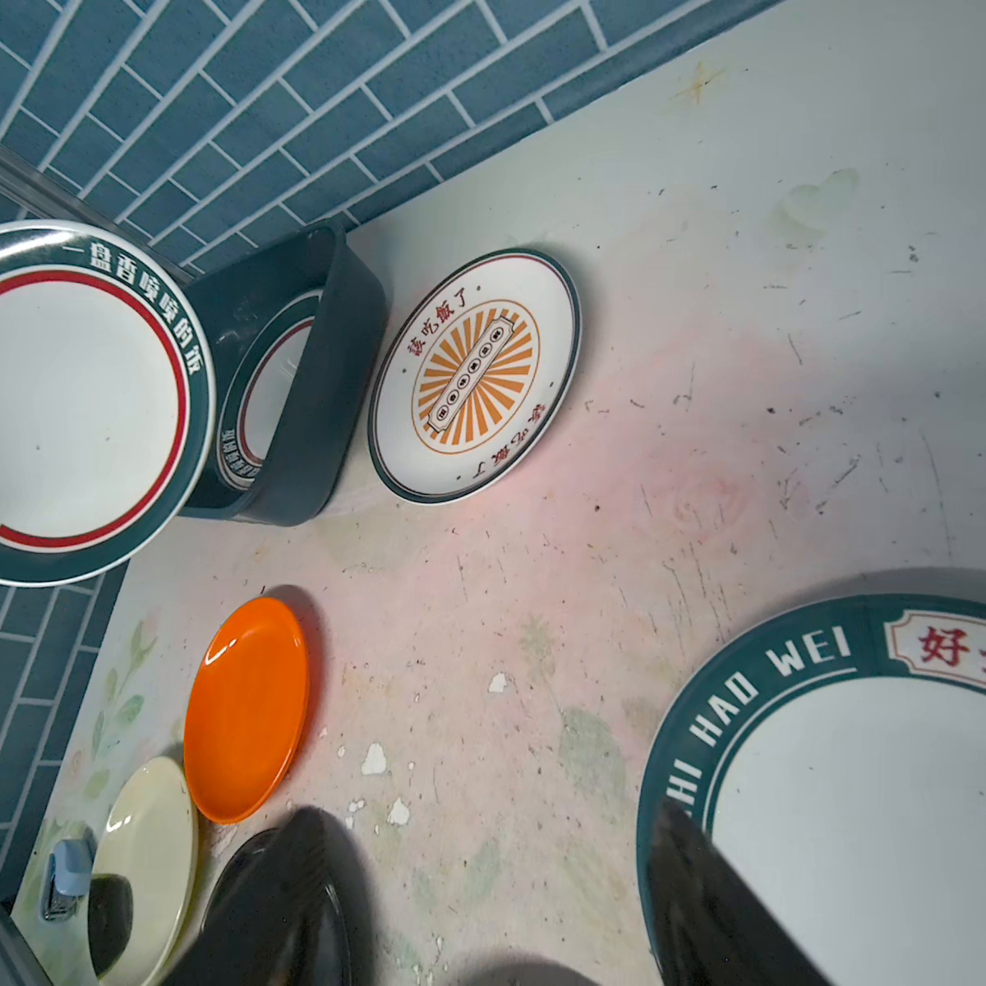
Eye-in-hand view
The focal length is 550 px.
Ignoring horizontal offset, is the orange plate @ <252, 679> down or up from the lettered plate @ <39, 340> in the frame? down
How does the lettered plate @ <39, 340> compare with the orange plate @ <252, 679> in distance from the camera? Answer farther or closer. closer
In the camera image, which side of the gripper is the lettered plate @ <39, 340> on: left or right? left
